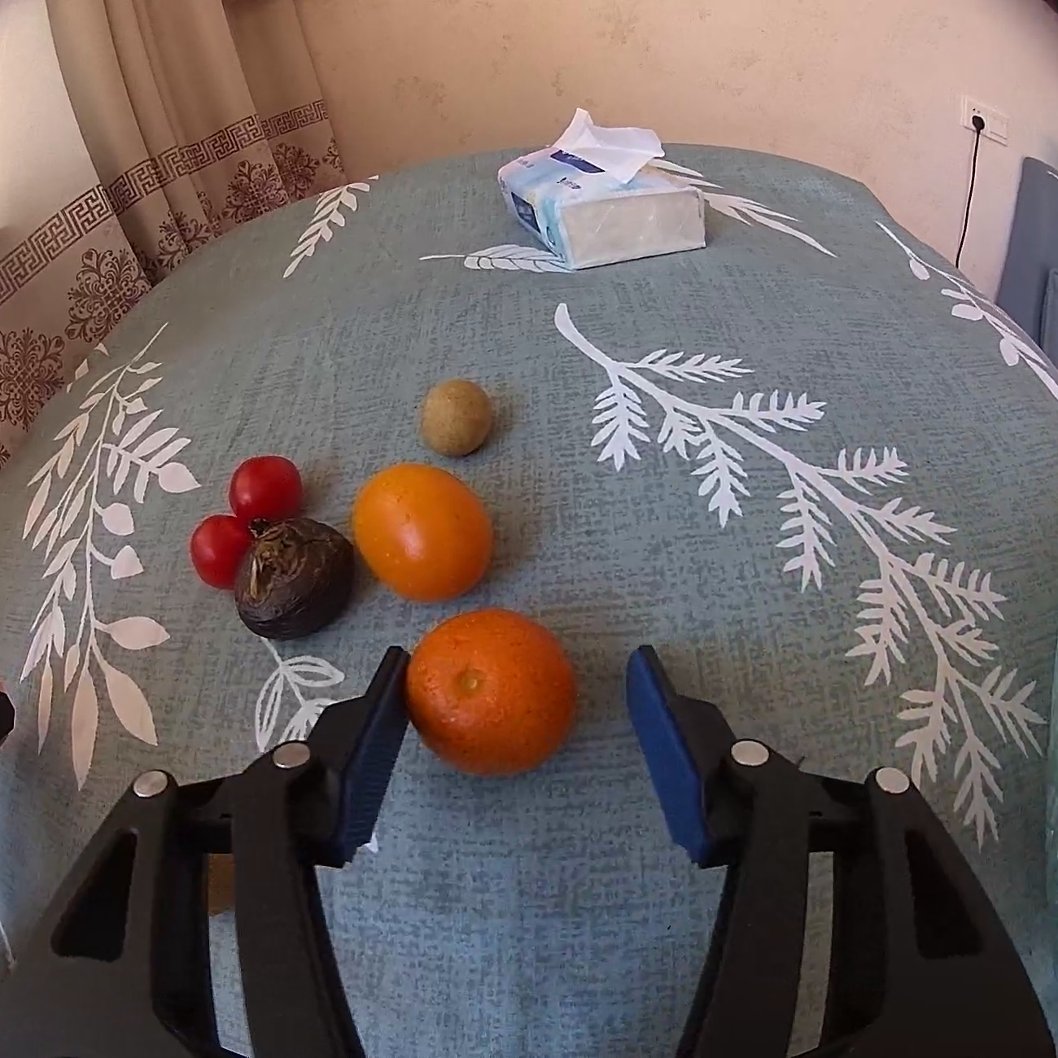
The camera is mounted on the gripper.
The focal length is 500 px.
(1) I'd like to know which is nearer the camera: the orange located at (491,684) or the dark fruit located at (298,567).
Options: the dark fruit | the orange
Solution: the orange
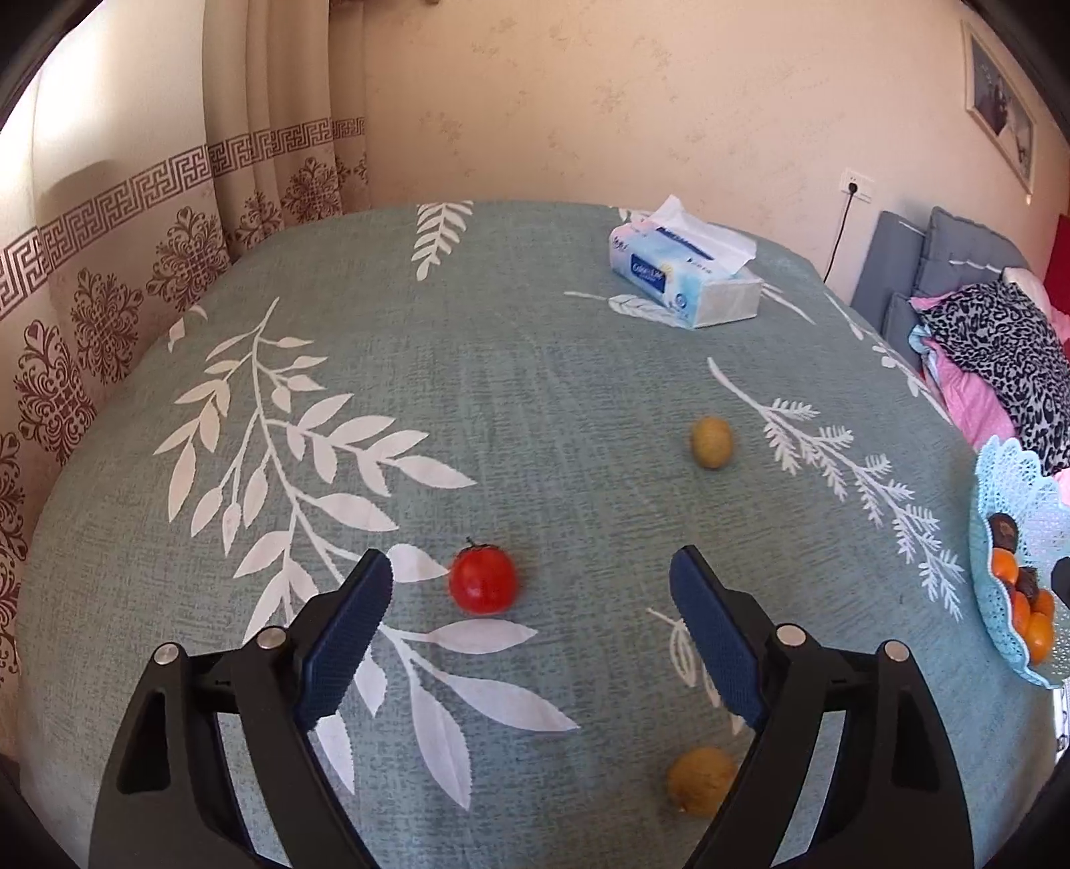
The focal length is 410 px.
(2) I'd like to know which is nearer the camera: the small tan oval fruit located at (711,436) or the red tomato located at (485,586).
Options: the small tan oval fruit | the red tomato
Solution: the red tomato
